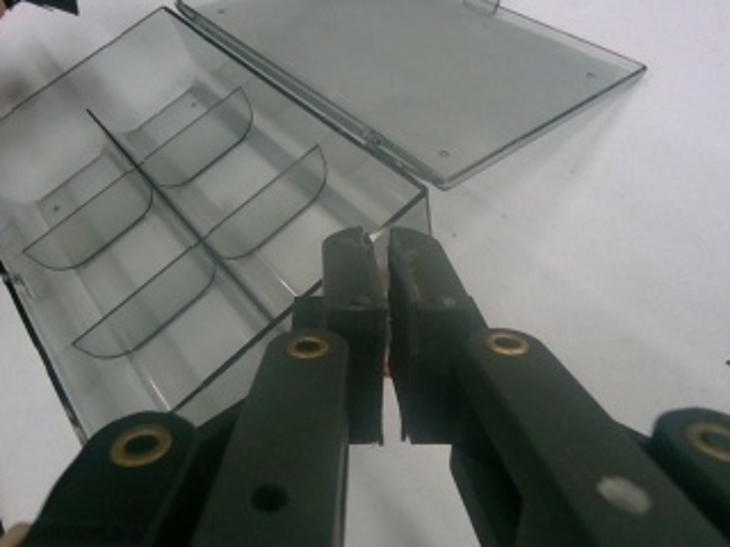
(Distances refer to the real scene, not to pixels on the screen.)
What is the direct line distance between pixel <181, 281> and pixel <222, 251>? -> 2.1 centimetres.
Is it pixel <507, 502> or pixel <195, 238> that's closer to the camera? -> Pixel <507, 502>.
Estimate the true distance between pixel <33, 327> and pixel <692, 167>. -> 23.8 centimetres.
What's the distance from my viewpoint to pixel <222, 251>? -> 20.8 centimetres.
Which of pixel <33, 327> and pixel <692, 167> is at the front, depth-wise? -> Pixel <33, 327>.
